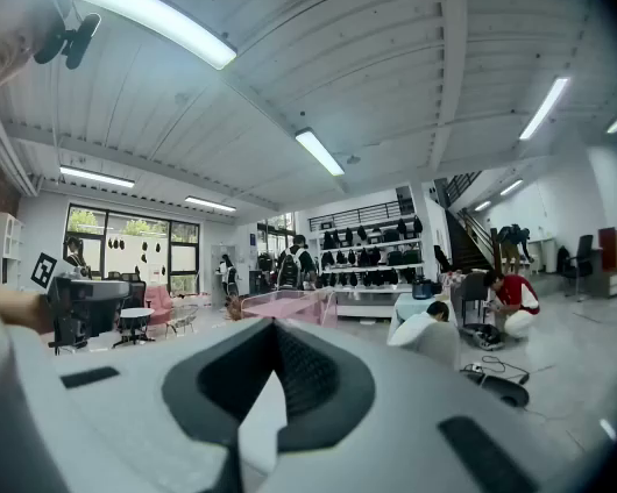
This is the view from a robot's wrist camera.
The camera sees the spot at pixel (263, 176) at a depth of 3.09m.
Straight-line distance, the spot at pixel (300, 111) to the spot at pixel (168, 116): 1.52m.
Looking through the camera, the spot at pixel (317, 133) is about 2.10m away.
The scene depth at the spot at pixel (168, 116) is 1.27m.
The range from the camera to the spot at pixel (207, 228) is 4.60m.
